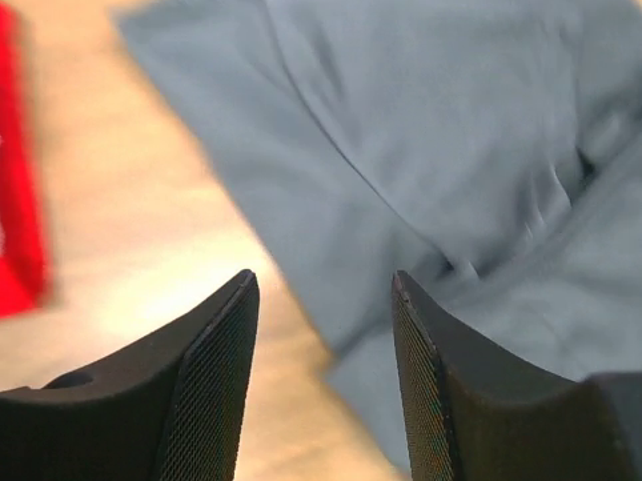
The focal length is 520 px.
> Would you say the surface at [145, 105] or the surface at [59, 447] is farther from the camera?
(A) the surface at [59, 447] (B) the surface at [145, 105]
(B) the surface at [145, 105]
> Please tell me the depth of the surface at [95, 132] as seen from the camera.
(A) 15.9 centimeters (B) 25.7 centimeters
(B) 25.7 centimeters
> I want to know how far the red tray at [4, 208] is from the surface at [95, 132].
(A) 7.7 centimeters (B) 5.3 centimeters (C) 3.7 centimeters (D) 11.2 centimeters
(B) 5.3 centimeters
> how far away is the surface at [19, 240] from the camera in this shot
(A) 34.6 centimeters (B) 24.3 centimeters
(B) 24.3 centimeters
> Give the 3D distance separating the surface at [409, 32] and the surface at [462, 251].
(A) 11.5 centimeters (B) 24.3 centimeters
(A) 11.5 centimeters
> Can you tell how far the red tray at [4, 208] is from the camera?
(A) 37.1 centimeters (B) 57.1 centimeters (C) 87.9 centimeters (D) 24.1 centimeters
(D) 24.1 centimeters
